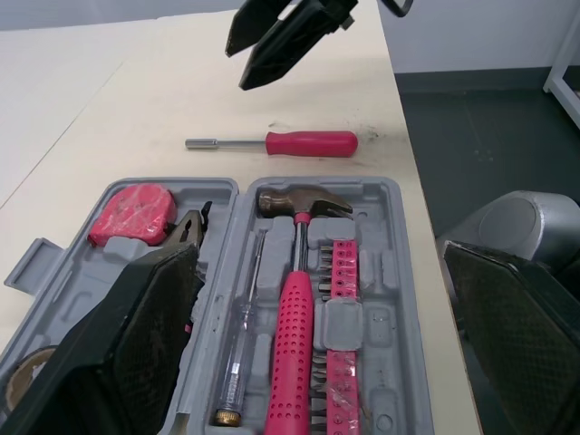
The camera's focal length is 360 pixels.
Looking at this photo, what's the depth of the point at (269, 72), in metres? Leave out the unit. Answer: 0.241
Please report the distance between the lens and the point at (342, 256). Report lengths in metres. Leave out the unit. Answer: 0.238
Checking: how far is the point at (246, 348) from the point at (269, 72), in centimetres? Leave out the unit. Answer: 17.9
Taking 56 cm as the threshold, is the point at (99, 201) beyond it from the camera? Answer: no
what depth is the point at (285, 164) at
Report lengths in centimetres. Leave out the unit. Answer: 33.6
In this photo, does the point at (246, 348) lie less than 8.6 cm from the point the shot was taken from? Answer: no
